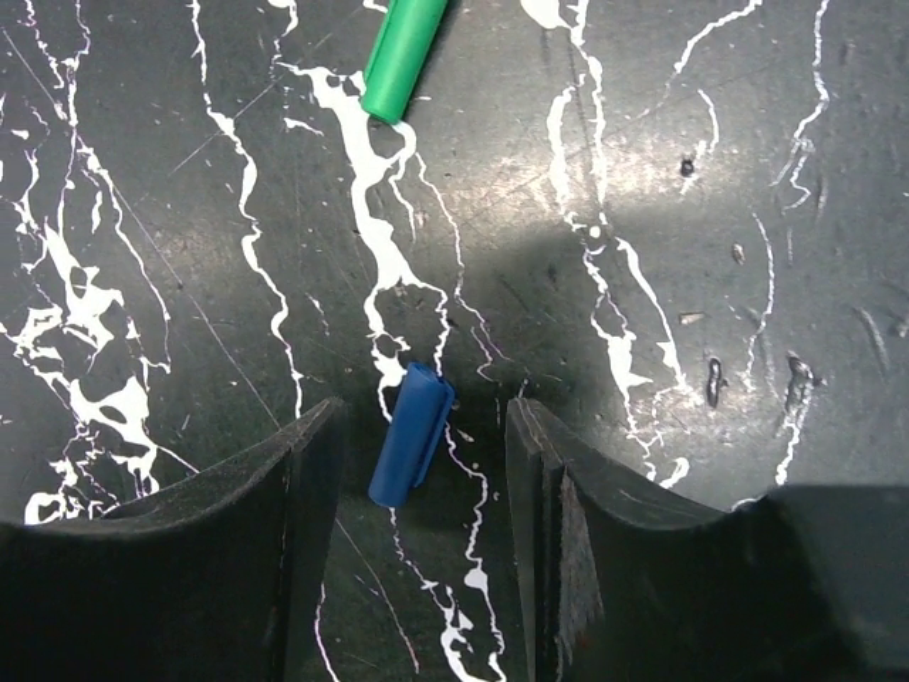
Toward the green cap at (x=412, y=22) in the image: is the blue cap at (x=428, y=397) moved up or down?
up

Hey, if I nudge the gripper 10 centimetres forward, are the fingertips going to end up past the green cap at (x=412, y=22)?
yes

